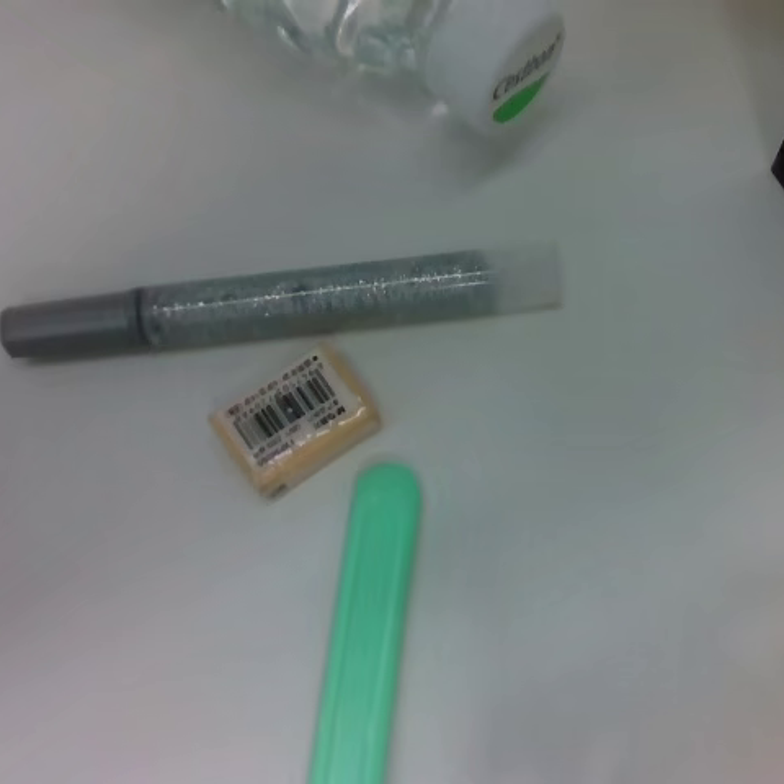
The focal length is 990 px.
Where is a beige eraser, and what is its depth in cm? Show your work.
Position in the image: (291, 425)
Edges: (236, 461), (358, 380)
Size in the image = √((358 − 236)² + (461 − 380)²) = 146 px
Actual size ≈ 3.2 cm
Distance from the camera = focal length × actual size ÷ size in the image = 990 × 3.2 ÷ 146 = 21.7 cm
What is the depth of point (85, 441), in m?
0.232
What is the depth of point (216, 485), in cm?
22.9
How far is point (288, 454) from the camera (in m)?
0.220
